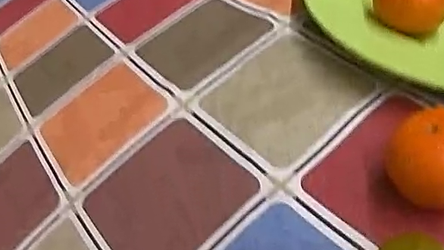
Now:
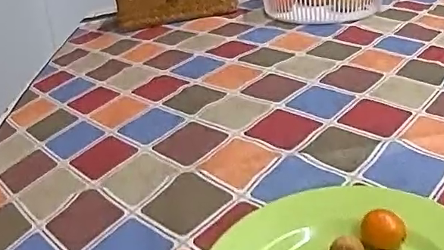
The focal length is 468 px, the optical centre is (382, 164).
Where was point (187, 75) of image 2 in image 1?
out of view
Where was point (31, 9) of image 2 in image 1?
out of view
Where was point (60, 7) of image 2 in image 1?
out of view
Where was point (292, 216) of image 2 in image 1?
out of view
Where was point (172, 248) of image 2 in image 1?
out of view
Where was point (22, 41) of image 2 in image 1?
out of view
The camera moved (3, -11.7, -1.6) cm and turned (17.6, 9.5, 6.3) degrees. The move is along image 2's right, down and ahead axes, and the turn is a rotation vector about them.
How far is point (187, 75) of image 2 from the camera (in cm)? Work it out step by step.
In image 1: out of view, so can't triangulate
Estimated depth ≈ 62.4 cm
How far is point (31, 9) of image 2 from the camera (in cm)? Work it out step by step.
In image 1: out of view, so can't triangulate
Estimated depth ≈ 134.2 cm
